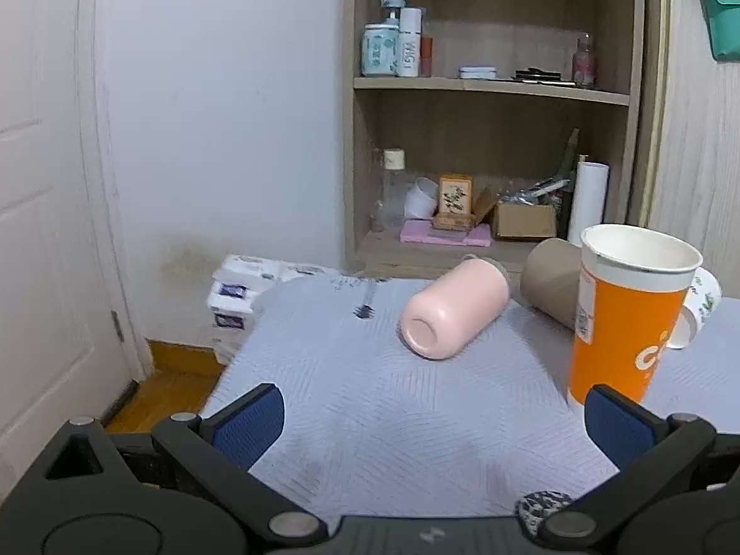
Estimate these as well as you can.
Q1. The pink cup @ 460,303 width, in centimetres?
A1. ~5.8 centimetres

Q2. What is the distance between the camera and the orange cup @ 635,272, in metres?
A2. ~0.262 metres

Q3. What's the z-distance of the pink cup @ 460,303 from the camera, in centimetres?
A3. ~38.7 centimetres

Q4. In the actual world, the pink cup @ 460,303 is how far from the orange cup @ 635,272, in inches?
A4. ~6.3 inches

